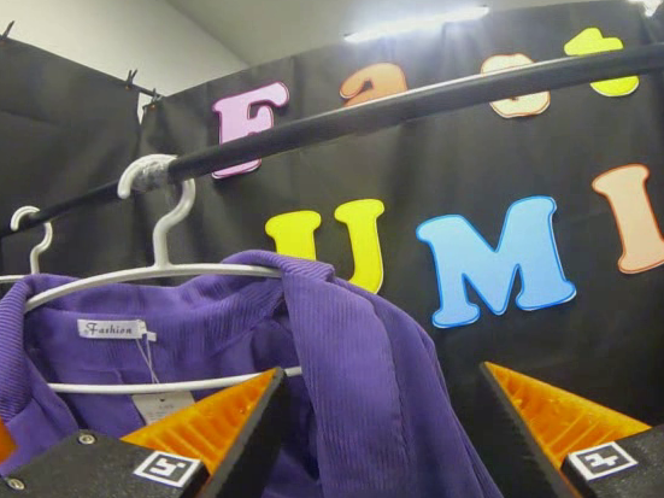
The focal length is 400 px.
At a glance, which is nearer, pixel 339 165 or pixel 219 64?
pixel 339 165

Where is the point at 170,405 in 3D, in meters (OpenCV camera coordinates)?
(-0.127, 0.141, 0.259)

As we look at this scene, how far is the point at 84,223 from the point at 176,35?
1925mm

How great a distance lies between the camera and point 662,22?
579mm

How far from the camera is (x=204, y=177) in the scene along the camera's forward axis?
1.137m

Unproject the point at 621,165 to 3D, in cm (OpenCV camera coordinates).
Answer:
(69.6, -20.4, 72.1)

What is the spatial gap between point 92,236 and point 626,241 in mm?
1458

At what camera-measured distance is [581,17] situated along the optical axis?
0.779 meters

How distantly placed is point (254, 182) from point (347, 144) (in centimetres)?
29.5

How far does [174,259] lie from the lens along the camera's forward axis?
1107mm

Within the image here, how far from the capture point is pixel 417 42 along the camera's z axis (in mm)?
976

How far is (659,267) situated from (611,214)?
0.197 metres

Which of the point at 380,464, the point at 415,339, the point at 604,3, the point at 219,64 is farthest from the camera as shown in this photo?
the point at 219,64

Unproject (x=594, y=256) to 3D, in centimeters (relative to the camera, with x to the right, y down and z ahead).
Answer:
(59.3, 4.1, 73.6)

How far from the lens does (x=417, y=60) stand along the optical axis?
38.10 inches

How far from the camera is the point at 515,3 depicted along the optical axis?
2.059 metres

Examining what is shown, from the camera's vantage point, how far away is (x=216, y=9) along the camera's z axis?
2.111 m

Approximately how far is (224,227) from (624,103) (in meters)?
1.178

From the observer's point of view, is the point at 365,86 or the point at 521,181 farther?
the point at 365,86

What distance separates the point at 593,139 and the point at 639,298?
1.516 ft

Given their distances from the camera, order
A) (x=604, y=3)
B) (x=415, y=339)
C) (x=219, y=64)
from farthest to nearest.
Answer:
(x=219, y=64)
(x=604, y=3)
(x=415, y=339)

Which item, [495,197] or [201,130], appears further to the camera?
[201,130]

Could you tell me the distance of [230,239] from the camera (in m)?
1.069
